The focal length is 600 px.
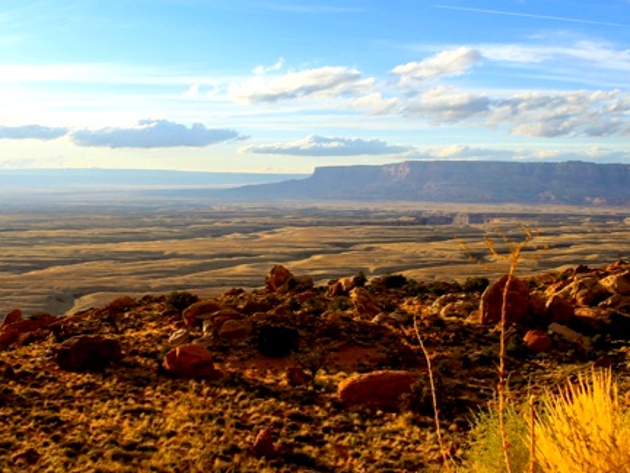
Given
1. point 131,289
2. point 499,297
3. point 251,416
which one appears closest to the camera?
point 251,416

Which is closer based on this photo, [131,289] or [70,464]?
[70,464]

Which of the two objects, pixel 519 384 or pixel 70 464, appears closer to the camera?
pixel 70 464

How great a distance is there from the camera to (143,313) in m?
26.2

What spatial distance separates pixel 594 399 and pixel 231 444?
9.19 metres

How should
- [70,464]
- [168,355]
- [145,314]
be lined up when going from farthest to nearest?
[145,314] > [168,355] > [70,464]

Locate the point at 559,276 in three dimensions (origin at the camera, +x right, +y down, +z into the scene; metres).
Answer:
(12.42, 2.05, 29.37)

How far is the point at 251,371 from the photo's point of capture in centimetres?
1786

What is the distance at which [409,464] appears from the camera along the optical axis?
11.7m

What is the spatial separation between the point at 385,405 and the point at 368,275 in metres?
55.3

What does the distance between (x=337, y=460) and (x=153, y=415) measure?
4957 mm

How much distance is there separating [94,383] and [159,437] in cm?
452

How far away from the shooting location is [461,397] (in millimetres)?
14958

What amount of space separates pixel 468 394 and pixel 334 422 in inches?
147

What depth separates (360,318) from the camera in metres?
22.5

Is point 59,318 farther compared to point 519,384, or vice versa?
point 59,318

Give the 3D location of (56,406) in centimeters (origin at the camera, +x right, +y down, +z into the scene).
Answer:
(-635, 420, 1526)

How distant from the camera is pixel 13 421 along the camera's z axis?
14.3 m

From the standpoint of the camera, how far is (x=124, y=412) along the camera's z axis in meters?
14.9

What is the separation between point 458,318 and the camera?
22228mm

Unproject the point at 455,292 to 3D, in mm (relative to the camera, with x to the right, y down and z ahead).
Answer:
(6667, 2669, 27712)

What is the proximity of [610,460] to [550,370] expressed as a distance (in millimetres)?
12752

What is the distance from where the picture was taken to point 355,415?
1434cm
